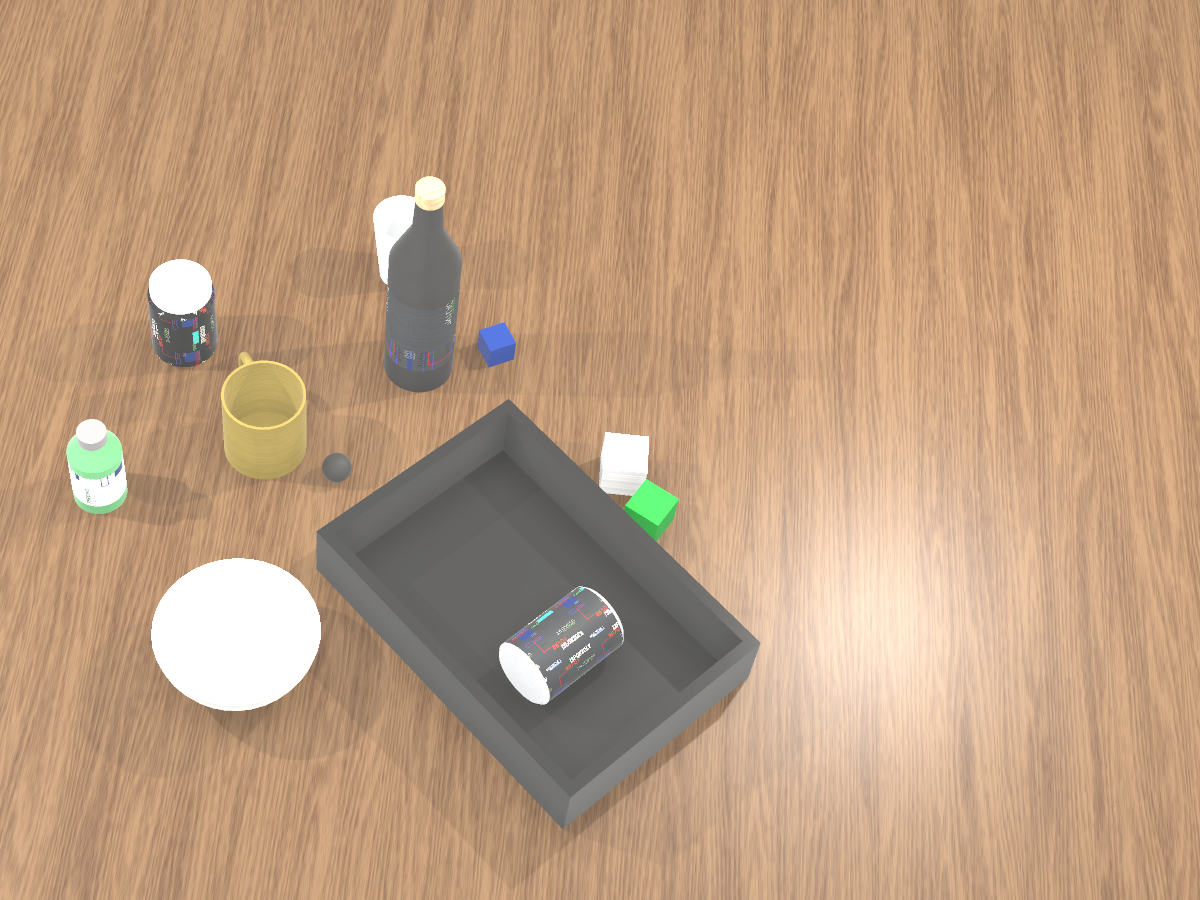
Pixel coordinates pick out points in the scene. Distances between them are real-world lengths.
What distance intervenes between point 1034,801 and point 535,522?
0.590 meters

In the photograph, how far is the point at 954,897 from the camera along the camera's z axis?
2.116 metres

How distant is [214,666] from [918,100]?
3.790 feet

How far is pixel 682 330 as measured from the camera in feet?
8.082

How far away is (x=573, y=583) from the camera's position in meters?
2.261

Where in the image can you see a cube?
(652, 508)

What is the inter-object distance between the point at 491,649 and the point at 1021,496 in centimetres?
62.3

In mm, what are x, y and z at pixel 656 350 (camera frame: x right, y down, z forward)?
(64, -112, 2444)

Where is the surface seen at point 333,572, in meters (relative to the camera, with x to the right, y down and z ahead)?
(-0.272, 0.125, 2.206)

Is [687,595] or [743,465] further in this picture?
[743,465]

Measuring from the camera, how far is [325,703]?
2157 mm

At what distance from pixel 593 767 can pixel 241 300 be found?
0.707m

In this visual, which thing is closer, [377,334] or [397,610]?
[397,610]

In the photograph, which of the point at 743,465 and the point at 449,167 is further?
the point at 449,167

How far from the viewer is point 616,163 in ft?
8.500

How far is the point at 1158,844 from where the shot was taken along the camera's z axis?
2172mm

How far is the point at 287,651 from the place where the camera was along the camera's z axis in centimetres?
217.2

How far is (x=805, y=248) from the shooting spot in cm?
255.0
